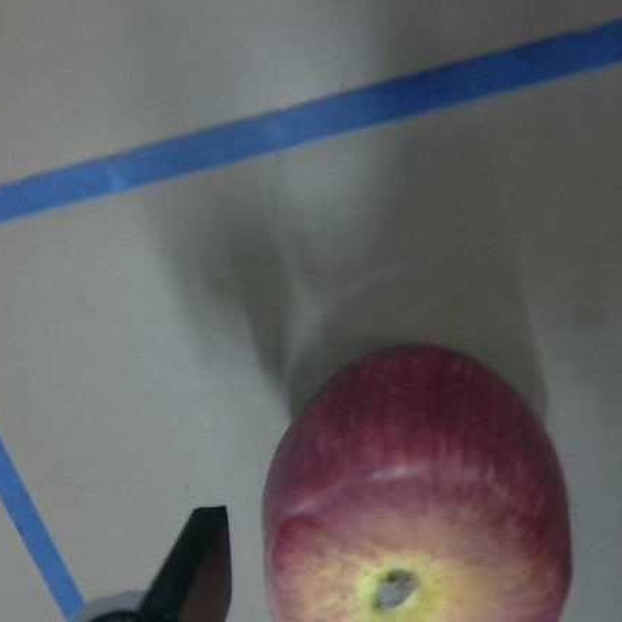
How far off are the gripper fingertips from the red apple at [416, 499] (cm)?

approximately 2.0 cm

